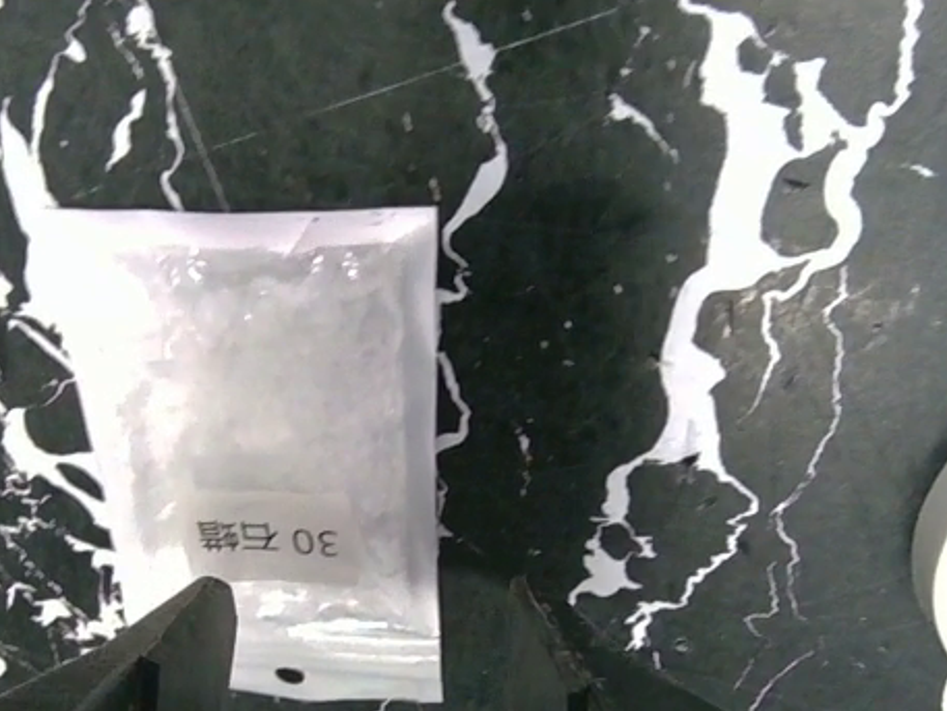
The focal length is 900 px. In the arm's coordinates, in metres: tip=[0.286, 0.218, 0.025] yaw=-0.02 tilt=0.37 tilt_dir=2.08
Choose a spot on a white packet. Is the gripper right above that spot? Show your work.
White packet: pixel (243, 322)
Going straight down, the gripper lands at: (375, 568)
Offset right in the image ≈ -0.020 m
Offset up in the image ≈ 0.044 m
Image right, in the arm's axes = (cos(yaw), sin(yaw)) = (cos(-0.02), sin(-0.02)) = (1.000, -0.020)
Image up, in the arm's axes = (-sin(yaw), cos(yaw)) = (0.020, 1.000)
Move = offset right * image right + offset up * image up = -0.020 * (1.000, -0.020) + 0.044 * (0.020, 1.000) = (-0.019, 0.044) m
New position = tip + move = (0.286, 0.218) + (-0.019, 0.044) = (0.267, 0.262) m
Distance to move = sqrt((-0.019)^2 + 0.044^2) = 0.048 m
Lined up (within 0.02 m)? 0.048 >= 0.02, so no
